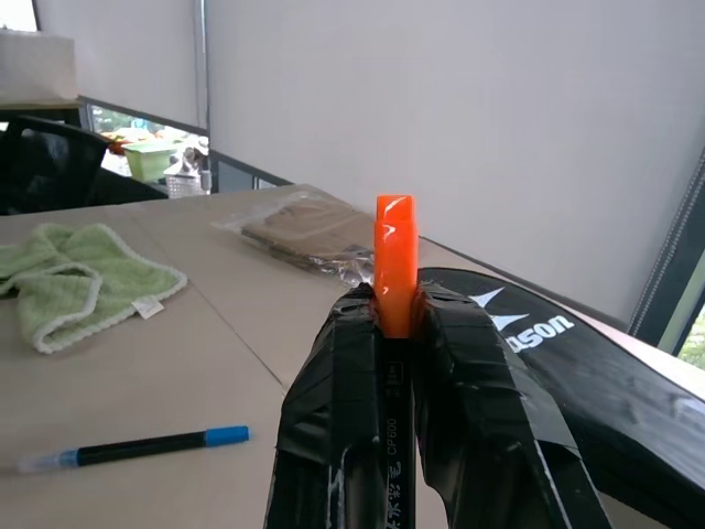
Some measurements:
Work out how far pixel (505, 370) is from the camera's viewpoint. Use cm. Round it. 6 cm.
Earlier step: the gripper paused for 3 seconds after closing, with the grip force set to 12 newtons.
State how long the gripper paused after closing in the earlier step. The gripper paused for 3 seconds after closing.
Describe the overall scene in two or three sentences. A gripper with black-wrapped fingers holds a black marker with an orange top above a light-coloured table. On the table are a green cloth, another pen, a brown item in clear plastic and a long black case with white lettering. Behind it are a pale wall or partition, a dark chair and a bright area with assorted items.
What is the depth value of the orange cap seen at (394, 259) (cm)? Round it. 9 cm.
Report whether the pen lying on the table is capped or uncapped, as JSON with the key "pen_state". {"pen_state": "capped"}
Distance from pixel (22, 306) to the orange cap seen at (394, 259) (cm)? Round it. 48 cm.
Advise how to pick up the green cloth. Pinch a raised fold of the cloth gently and lift it straight up so that it doesn't drag across the table.
